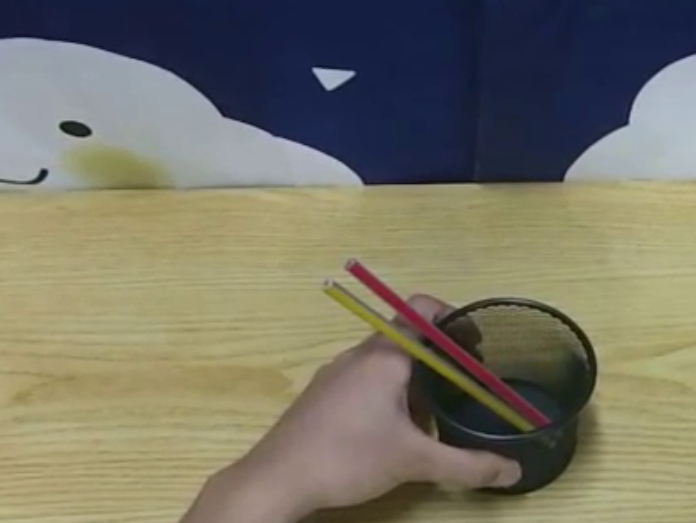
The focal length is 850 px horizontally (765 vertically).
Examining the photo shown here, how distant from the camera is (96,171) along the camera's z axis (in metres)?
0.651

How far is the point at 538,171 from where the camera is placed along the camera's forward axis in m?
0.599

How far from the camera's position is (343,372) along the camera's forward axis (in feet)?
1.387

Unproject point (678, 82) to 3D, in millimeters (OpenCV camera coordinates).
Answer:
(202, -124, 507)

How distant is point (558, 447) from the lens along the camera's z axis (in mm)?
469

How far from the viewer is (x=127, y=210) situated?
0.649 metres

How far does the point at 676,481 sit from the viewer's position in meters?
0.453

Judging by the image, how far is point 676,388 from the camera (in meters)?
0.491

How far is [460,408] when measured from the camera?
1.511 ft

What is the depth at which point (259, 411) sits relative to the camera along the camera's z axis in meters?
0.521
